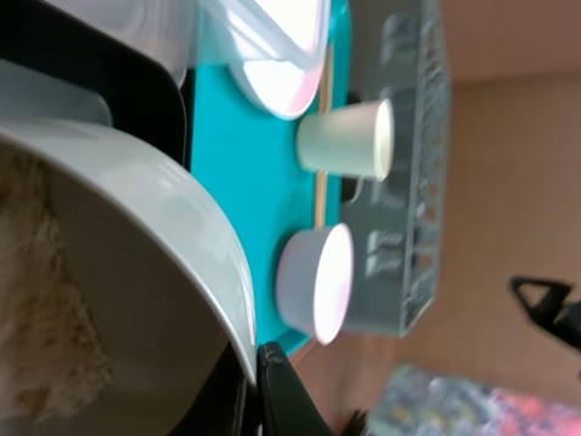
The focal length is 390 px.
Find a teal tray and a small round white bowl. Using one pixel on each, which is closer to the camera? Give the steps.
Teal tray: at (246, 168), depth ≈ 31.8 cm
Small round white bowl: at (314, 286), depth ≈ 35.5 cm
Compare the depths: 31.8 < 35.5
Answer: teal tray
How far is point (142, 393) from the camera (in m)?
0.141
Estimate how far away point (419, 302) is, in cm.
74.0
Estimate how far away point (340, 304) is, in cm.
44.4
